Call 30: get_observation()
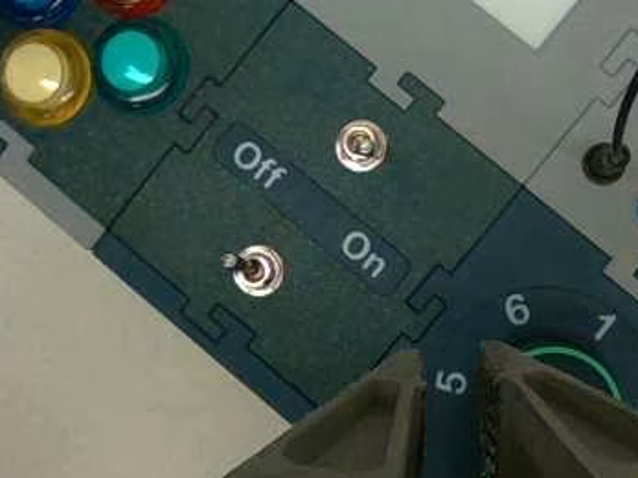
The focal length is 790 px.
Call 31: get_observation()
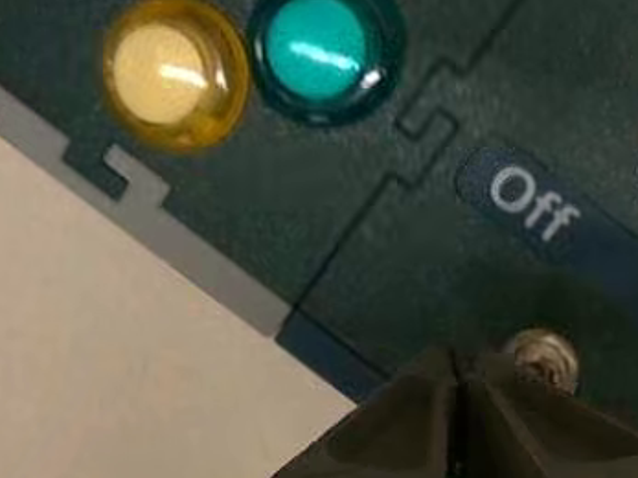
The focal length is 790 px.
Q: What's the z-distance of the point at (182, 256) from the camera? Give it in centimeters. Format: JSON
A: {"result_cm": 18.3}
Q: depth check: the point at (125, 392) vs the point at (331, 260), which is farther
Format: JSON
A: {"result": "point at (125, 392)"}
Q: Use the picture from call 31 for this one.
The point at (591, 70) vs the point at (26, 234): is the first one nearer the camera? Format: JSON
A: {"result": true}
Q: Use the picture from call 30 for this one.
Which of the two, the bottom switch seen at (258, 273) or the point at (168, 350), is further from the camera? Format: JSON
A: {"result": "point at (168, 350)"}
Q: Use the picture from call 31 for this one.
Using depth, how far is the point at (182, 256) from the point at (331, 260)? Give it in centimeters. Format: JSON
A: {"result_cm": 3.5}
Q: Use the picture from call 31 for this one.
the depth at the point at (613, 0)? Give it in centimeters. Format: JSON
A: {"result_cm": 14.8}
